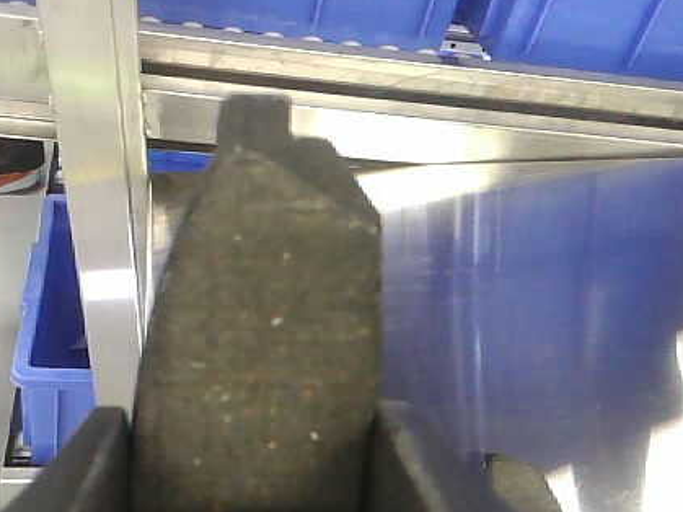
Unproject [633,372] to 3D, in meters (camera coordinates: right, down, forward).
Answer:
(0.163, 0.066, 0.479)

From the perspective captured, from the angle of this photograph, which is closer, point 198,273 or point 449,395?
point 198,273

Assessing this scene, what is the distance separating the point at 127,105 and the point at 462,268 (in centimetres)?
26.2

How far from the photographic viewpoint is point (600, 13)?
2.349 feet

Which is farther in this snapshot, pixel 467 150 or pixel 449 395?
pixel 467 150

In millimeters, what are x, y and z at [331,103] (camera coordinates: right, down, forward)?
(-8, -118, 627)

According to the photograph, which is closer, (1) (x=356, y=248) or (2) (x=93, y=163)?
(1) (x=356, y=248)

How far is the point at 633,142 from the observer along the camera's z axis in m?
0.694

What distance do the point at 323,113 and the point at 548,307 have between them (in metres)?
0.225

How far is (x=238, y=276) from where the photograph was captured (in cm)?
10.5

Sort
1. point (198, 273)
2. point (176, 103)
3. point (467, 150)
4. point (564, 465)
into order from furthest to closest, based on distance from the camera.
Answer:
1. point (467, 150)
2. point (176, 103)
3. point (564, 465)
4. point (198, 273)

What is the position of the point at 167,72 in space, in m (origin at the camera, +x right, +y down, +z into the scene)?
(-0.133, -0.141, 0.607)

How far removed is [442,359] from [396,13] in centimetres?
37.2

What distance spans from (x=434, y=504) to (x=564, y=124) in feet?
2.077

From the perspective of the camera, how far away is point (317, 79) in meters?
0.647

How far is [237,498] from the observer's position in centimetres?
10.8

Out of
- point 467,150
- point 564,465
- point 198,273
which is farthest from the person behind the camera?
point 467,150

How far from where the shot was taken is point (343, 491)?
0.114 metres

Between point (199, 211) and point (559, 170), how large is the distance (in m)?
0.589

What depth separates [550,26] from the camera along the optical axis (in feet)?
2.343

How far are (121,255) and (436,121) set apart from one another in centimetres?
27.2

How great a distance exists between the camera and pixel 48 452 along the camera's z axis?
0.898m

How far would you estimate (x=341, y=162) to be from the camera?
0.382 feet
